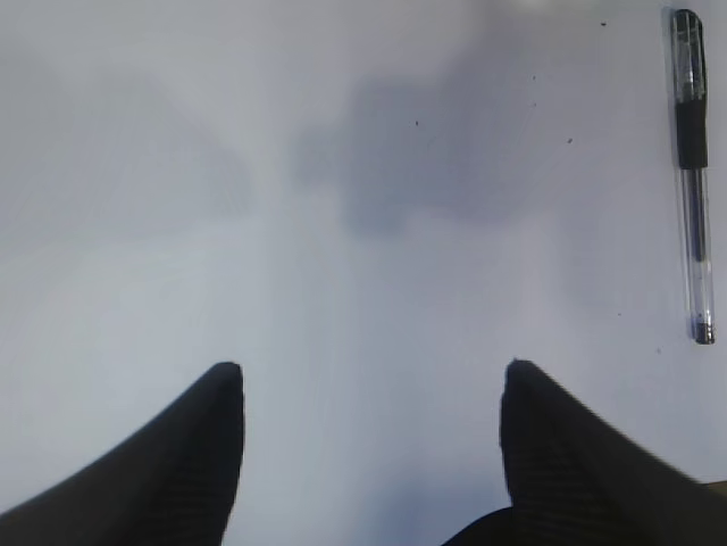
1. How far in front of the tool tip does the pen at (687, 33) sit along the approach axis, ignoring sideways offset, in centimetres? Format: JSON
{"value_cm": 16.5}
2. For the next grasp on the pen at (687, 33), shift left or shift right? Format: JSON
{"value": "right"}
